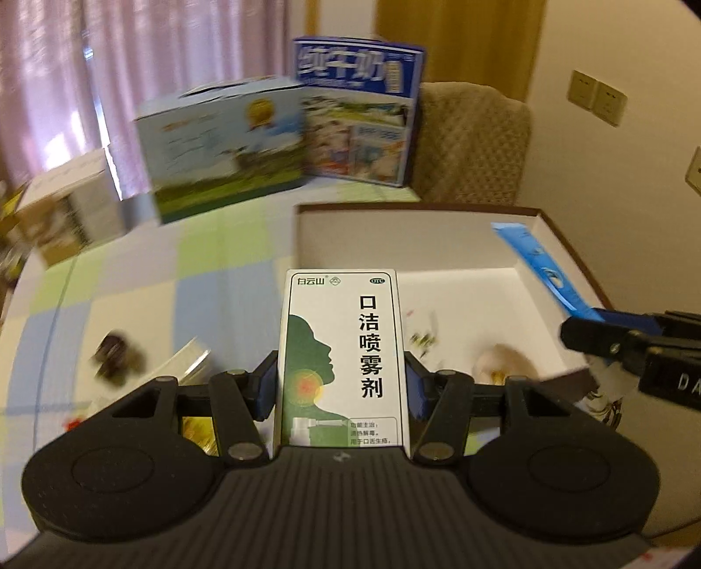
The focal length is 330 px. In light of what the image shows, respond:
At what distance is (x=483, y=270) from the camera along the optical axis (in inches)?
18.68

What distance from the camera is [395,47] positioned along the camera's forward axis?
436 millimetres

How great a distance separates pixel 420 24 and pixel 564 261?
55.4 centimetres

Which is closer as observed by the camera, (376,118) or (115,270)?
(115,270)

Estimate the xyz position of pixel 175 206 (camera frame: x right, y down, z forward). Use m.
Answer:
(-0.286, -0.125, 0.504)

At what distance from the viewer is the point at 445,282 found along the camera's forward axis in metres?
0.455

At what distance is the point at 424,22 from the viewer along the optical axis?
1.702ft

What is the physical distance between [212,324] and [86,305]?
0.728ft

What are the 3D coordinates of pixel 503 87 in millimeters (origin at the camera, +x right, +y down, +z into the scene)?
(440, -520, 695)

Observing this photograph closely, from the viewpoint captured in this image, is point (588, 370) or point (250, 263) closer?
point (588, 370)

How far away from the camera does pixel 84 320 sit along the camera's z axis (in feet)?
1.196

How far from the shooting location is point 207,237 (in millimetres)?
500

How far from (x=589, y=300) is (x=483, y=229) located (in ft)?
0.579

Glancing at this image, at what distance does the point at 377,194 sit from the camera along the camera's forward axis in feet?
2.005

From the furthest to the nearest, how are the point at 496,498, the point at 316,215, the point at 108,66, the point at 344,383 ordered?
1. the point at 108,66
2. the point at 316,215
3. the point at 344,383
4. the point at 496,498

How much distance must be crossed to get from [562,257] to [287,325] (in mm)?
388

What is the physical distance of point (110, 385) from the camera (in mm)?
308

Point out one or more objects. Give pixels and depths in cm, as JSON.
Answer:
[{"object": "bench", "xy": [145, 280], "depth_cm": 42.6}, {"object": "tube", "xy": [539, 267], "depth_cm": 18.1}, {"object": "open white tray", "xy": [438, 245], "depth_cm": 43.2}]
